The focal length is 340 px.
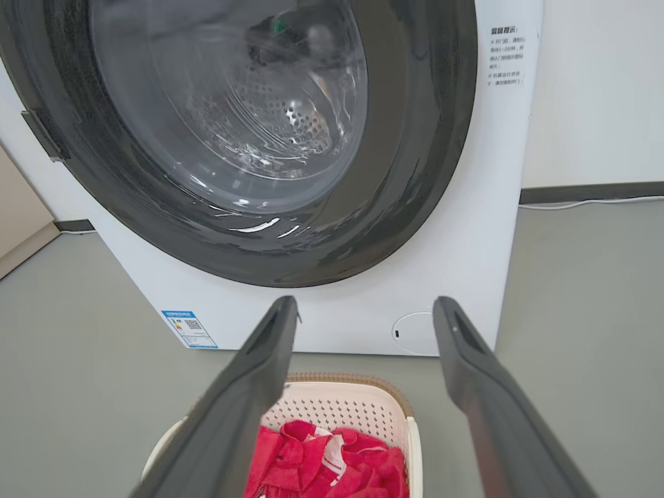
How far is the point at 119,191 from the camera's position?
1.464 feet

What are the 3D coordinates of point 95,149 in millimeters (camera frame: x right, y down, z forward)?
(-277, -117, 424)

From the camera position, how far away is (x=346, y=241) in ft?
1.395

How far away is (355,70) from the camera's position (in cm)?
35.2

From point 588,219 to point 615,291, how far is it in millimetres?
270

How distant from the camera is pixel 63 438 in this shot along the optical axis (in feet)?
1.999

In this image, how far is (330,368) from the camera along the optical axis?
60.8 cm

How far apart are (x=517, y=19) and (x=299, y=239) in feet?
1.035

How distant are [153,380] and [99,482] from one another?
0.621ft

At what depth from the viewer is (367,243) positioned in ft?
1.379

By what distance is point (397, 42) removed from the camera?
29.8 centimetres

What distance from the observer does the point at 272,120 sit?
0.412m

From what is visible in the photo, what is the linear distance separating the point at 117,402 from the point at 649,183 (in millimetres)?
1323

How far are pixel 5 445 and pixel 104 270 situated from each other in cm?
56.8

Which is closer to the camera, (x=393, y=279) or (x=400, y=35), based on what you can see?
(x=400, y=35)

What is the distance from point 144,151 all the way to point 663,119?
105.6 cm

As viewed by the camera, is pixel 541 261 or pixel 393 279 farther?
pixel 541 261

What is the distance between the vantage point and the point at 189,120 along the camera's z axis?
42.7cm

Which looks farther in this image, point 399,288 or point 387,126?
point 399,288

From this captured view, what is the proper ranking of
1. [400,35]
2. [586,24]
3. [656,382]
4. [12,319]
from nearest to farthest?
[400,35] → [656,382] → [586,24] → [12,319]

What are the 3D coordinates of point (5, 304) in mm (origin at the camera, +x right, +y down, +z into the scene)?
(-1020, 175, 1088)

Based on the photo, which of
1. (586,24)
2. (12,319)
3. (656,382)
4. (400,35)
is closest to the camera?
(400,35)

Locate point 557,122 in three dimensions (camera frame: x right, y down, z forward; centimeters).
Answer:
(53.2, -30.0, 77.2)
